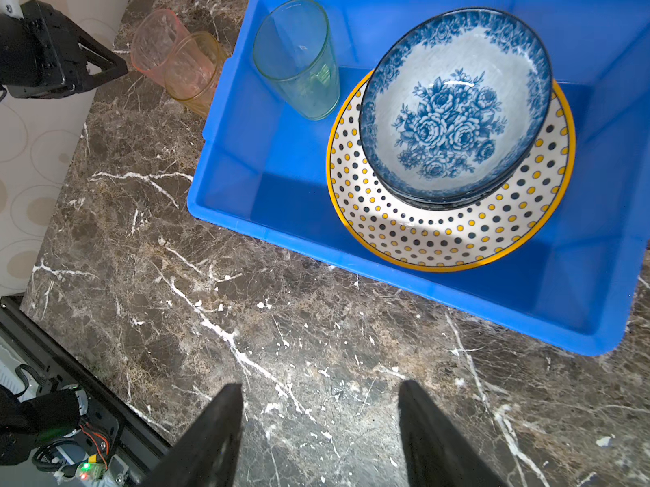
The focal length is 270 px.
**Sideways and up-down adjustment to point the claw at the blue-white floral bowl at (457,95), in metres?**
right: 0.112 meters and up: 0.087 meters

**Left of the end effector or right of it, where's the dotted yellow-rimmed plate at (449,240)?**
right

**How far apart sideways are the gripper tips and the plastic bin at (555,291), and in what direction, in metres?**
right: 0.198 meters

**Question for the scene: gripper goes 0.089 meters ahead in its facing direction — is the dotted yellow-rimmed plate at (449,240) still beyond it?**
yep

**Along the approach axis, how far is the blue-white floral bowl at (457,95) ahead of the jaws, in metres?**
0.181 meters

